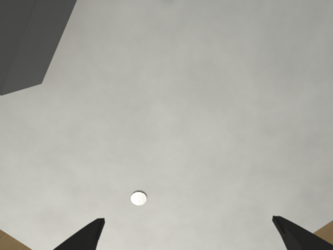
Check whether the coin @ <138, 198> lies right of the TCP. no
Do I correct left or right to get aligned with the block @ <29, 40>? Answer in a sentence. In this image, the block @ <29, 40> sits on the gripper's left.
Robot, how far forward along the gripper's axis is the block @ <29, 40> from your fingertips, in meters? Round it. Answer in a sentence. Along the tool axis, the block @ <29, 40> sits beyond the tool tip by 0.06 meters.
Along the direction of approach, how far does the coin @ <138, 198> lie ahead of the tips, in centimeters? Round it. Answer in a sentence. Along the tool axis, the coin @ <138, 198> sits beyond the tool tip by 12 centimeters.
